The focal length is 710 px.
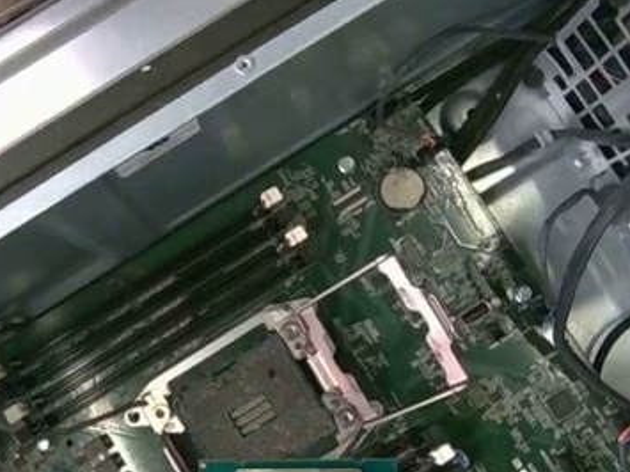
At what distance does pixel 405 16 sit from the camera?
0.797 feet

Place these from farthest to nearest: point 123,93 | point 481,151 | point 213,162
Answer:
point 481,151, point 213,162, point 123,93

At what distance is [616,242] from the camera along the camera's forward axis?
0.352 meters

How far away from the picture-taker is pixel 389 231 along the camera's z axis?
0.333 m

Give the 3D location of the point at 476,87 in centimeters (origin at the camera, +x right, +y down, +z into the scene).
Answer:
(7.9, -7.3, 36.0)

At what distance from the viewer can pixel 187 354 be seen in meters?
0.318

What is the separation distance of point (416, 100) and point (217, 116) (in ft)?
0.499

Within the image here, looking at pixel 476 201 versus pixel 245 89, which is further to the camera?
pixel 476 201

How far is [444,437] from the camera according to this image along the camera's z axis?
30.9 centimetres

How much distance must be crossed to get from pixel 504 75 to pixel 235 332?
0.179 meters

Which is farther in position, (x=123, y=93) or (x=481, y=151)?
(x=481, y=151)

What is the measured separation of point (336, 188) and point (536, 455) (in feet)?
0.500

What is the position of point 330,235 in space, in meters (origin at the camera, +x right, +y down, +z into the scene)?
(0.007, 0.000, 0.331)

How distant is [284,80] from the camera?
22.2 cm

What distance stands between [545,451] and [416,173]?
0.140m

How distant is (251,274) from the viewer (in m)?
0.324

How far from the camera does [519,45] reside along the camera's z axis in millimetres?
353
